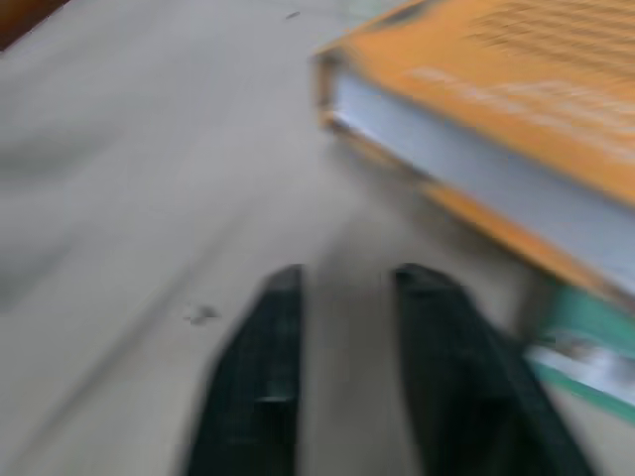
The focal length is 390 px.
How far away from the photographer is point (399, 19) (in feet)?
0.484

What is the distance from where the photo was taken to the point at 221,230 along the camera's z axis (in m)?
0.164

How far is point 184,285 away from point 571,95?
142mm

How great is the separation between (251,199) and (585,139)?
12.2 cm

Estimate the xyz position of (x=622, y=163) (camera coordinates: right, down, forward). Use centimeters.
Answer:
(7.3, -1.8, 9.1)

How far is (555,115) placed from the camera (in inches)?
4.11

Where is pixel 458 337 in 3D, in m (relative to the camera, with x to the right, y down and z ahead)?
(0.025, 0.017, 0.066)

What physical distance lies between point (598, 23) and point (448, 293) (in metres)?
0.127

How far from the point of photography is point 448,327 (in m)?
0.069

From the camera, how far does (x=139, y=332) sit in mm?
141

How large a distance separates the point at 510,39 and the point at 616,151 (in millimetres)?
61

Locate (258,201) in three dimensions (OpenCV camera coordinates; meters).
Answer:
(-0.023, -0.016, 0.171)

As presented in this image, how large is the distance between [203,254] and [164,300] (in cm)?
2.4

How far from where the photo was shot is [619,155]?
0.092 m

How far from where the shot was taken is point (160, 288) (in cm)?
15.1

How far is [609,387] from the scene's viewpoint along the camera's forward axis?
102 mm

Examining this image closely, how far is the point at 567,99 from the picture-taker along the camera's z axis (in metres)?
0.108
